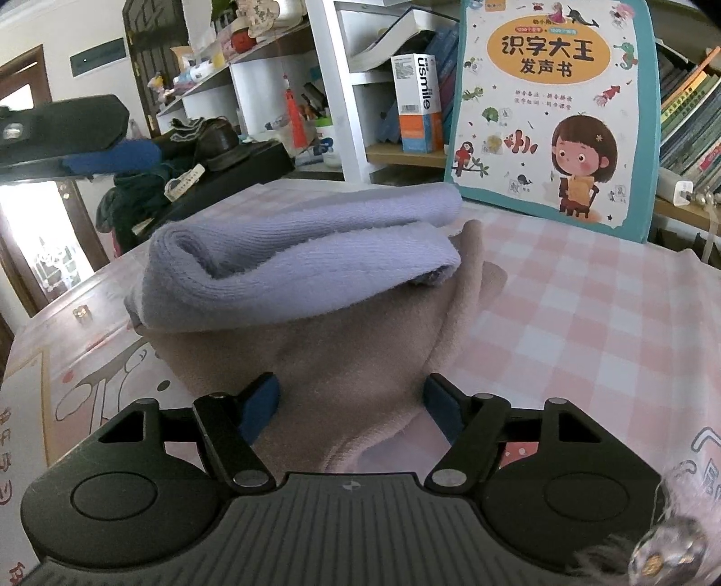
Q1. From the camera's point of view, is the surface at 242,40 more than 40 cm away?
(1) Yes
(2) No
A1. 1

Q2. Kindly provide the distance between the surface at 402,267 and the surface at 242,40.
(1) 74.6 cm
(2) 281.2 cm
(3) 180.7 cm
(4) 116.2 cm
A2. 1

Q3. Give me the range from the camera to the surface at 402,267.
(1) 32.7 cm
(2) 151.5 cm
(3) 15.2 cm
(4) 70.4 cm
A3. 3

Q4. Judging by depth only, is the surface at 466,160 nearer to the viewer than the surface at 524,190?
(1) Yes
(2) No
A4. 2

